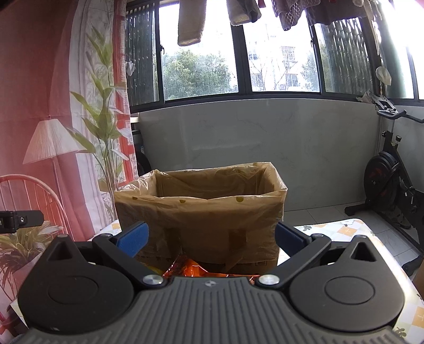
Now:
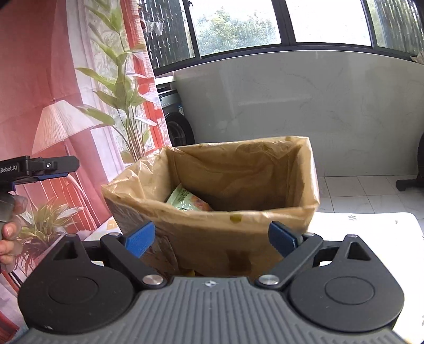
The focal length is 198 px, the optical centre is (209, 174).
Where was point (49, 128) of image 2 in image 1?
[42, 142]
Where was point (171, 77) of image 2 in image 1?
[136, 118]
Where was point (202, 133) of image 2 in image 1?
hidden
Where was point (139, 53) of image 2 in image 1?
[120, 90]
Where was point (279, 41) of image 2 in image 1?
[237, 91]
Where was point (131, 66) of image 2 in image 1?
[113, 101]
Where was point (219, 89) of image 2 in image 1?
[179, 133]
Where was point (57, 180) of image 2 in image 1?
[42, 195]
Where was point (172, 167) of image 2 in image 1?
[159, 189]
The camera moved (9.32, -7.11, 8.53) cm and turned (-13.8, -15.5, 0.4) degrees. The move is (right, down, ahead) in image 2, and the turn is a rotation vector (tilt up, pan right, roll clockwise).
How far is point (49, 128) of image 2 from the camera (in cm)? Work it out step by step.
Match in image 1: (42, 142)
Lens distortion: too large to triangulate
Depth by eye ~ 42.8 cm
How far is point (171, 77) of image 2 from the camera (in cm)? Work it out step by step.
Match in image 1: (136, 118)
Lens distortion: too large to triangulate
Depth by eye ~ 137.0 cm
